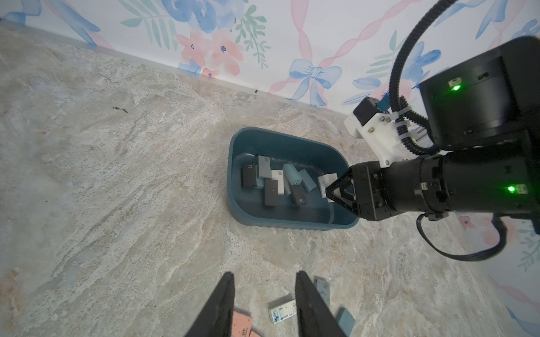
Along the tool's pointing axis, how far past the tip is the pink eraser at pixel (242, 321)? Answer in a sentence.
In the gripper's forward direction, the gap from the tips to the pink eraser at pixel (242, 321) measures 7.7 cm.

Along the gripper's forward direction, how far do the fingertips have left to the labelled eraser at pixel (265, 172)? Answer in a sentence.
Ignoring sideways offset, the labelled eraser at pixel (265, 172) is ahead of the fingertips along the approach axis by 25.7 cm.

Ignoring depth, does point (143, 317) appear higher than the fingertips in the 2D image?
No.

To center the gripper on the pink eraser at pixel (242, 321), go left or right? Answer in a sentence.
Aligning the TCP with the pink eraser at pixel (242, 321) requires a shift to the left.

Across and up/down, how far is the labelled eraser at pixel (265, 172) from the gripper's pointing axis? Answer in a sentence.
To center the labelled eraser at pixel (265, 172) on the tool axis, the gripper moves 0.2 cm left and 7.6 cm down.

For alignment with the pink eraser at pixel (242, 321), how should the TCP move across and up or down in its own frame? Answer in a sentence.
Aligning the claw with the pink eraser at pixel (242, 321) in the end effector's frame takes 3.1 cm left and 19.1 cm down.

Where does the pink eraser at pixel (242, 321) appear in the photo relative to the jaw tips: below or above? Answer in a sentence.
The pink eraser at pixel (242, 321) appears below the jaw tips in the photo.

